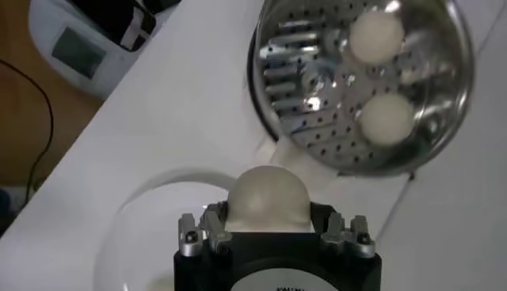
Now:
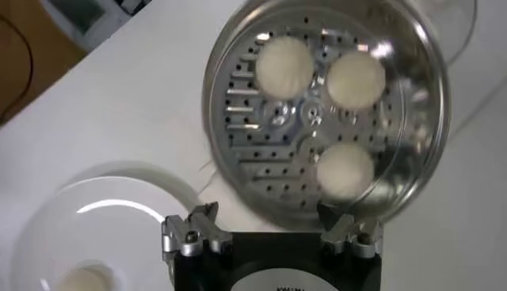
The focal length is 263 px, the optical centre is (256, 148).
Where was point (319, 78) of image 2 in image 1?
[342, 42]
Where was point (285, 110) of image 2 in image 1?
[320, 78]
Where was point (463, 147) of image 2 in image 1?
[476, 87]
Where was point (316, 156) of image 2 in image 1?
[358, 111]
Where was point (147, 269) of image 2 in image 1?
hidden
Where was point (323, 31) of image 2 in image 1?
[335, 1]
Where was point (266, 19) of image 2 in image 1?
out of view
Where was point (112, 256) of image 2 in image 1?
hidden
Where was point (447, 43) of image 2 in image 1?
out of view
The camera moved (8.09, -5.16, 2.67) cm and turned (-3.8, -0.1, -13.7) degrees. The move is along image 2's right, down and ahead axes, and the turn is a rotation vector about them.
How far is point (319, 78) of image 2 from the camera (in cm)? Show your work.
Match in image 1: (342, 42)
Lens distortion: small
Corrected for the turn = (342, 42) rotated by (3.8, 0.1, 13.7) degrees = (370, 46)
Disparity in x = 370 − 319 = 51 px
Pixels from centre = 370 − 256 = 114 px
Depth = (focal length × move right − pixels from centre × move ahead) ÷ disparity = (263 × 8.09 − 114 × 2.67) ÷ 51 = (2127.67 − 304.38) ÷ 51 = 1823.29 ÷ 51 = 35.8 cm
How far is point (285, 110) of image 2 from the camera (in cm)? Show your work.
Match in image 1: (320, 78)
Lens distortion: small
Corrected for the turn = (320, 78) rotated by (3.8, 0.1, 13.7) degrees = (339, 77)
Disparity in x = 339 − 285 = 54 px
Pixels from centre = 339 − 256 = 83 px
Depth = (focal length × move right − pixels from centre × move ahead) ÷ disparity = (263 × 8.09 − 83 × 2.67) ÷ 54 = (2127.67 − 221.61) ÷ 54 = 1906.06 ÷ 54 = 35.3 cm
